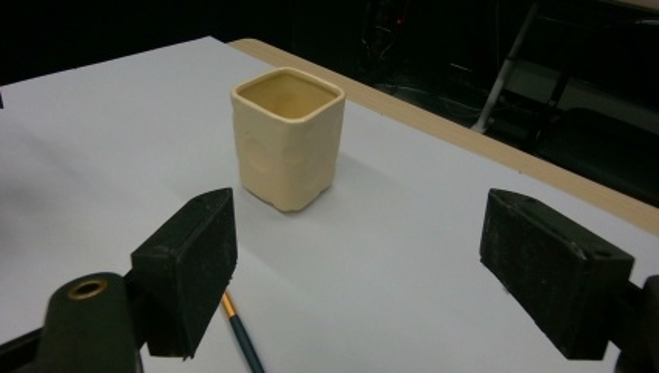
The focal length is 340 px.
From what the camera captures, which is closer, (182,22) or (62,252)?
(62,252)

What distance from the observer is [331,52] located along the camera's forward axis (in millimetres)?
1697

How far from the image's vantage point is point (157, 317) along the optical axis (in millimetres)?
64

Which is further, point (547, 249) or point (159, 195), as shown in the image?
point (159, 195)

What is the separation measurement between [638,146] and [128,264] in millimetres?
1240

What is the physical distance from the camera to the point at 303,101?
34.0 cm

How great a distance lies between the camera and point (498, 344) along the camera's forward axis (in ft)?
0.840

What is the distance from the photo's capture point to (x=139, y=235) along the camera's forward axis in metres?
0.300

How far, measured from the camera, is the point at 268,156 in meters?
0.291

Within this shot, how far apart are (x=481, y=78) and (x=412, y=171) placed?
181.9cm

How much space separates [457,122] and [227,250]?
6.272ft

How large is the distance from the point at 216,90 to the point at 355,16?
1294mm

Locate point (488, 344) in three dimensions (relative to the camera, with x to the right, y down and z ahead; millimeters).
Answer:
(122, 121, 255)

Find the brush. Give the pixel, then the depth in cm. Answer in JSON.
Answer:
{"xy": [240, 331], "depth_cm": 23.8}

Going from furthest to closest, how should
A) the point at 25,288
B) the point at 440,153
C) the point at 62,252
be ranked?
the point at 440,153
the point at 62,252
the point at 25,288

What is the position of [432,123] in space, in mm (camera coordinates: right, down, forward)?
(164, -98, 533)

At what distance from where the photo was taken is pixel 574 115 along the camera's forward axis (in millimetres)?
1025

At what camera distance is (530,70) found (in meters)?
1.453
